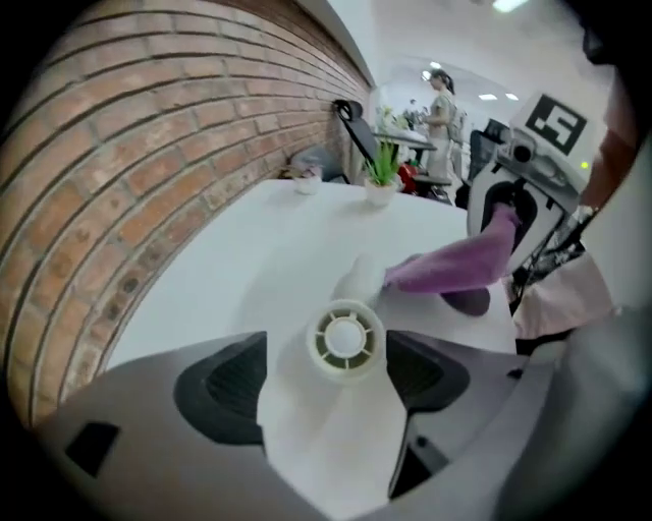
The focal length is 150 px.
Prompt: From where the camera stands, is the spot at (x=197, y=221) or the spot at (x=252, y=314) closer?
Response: spot at (x=252, y=314)

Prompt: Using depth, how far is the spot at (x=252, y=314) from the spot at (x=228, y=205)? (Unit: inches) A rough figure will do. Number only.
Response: 12

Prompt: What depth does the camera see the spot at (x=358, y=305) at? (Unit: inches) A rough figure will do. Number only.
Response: 5

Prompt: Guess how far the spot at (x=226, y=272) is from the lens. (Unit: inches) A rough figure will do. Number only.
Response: 8

